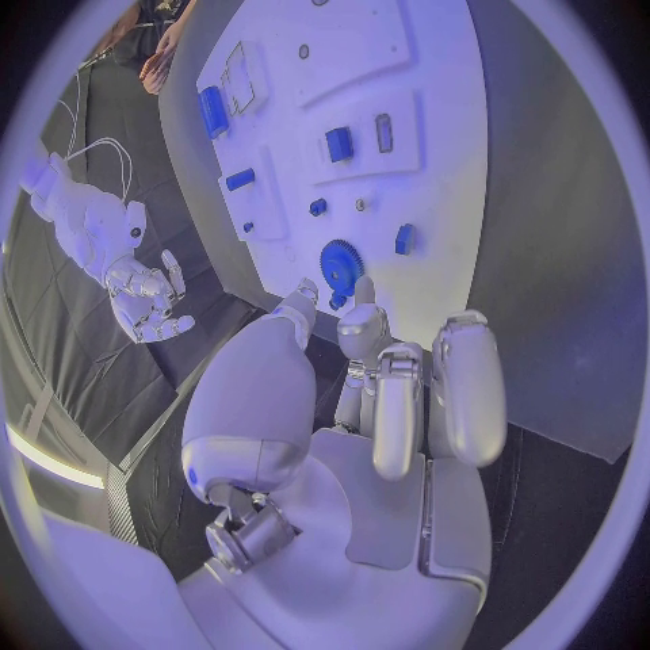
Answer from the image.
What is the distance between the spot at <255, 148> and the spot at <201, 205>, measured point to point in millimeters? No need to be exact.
341
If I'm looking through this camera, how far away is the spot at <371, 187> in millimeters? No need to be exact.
149
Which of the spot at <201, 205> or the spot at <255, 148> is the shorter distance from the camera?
spot at <255, 148>
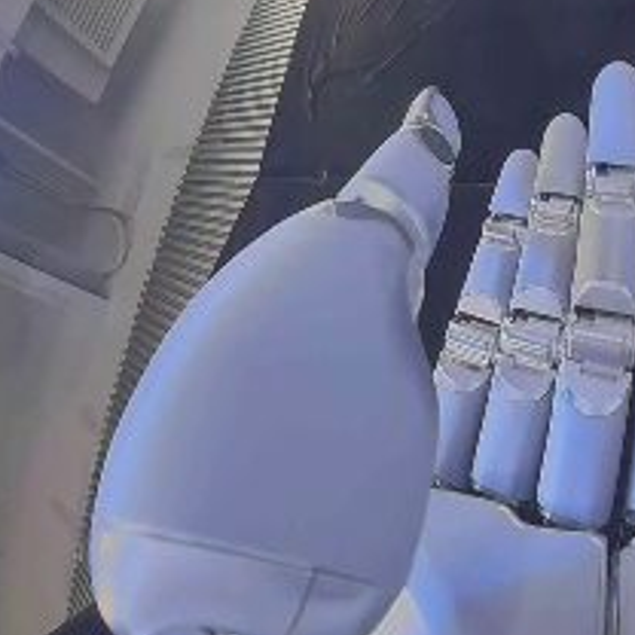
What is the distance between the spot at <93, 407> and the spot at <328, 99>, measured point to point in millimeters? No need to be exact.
1336
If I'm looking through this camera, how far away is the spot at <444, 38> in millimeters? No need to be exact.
904
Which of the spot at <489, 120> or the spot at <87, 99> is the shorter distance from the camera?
spot at <489, 120>
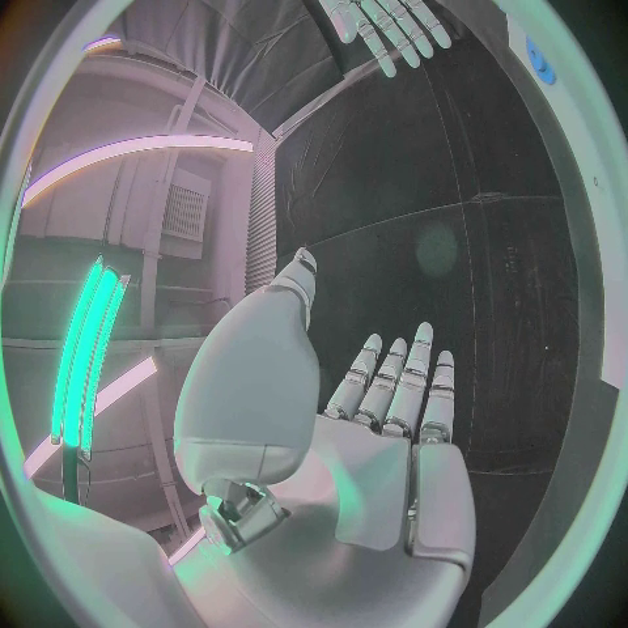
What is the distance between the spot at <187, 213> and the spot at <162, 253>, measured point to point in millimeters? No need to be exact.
432
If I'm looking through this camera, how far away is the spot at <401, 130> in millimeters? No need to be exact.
585
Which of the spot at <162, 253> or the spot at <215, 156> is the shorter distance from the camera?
spot at <162, 253>
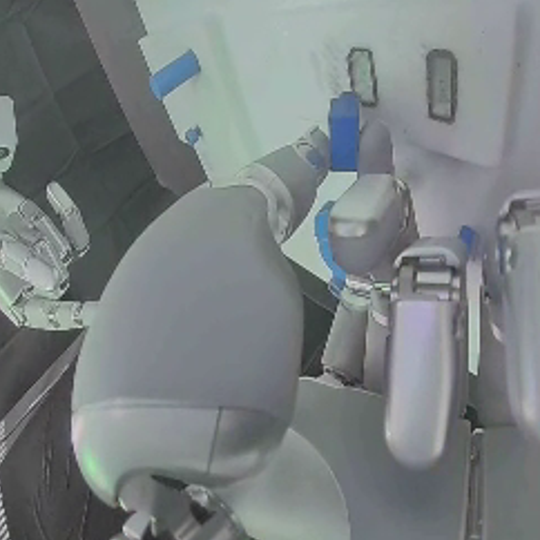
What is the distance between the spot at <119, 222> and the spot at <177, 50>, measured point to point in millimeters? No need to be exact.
1206
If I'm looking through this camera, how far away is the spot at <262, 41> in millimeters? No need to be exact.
158
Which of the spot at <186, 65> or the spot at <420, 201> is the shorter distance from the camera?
spot at <420, 201>
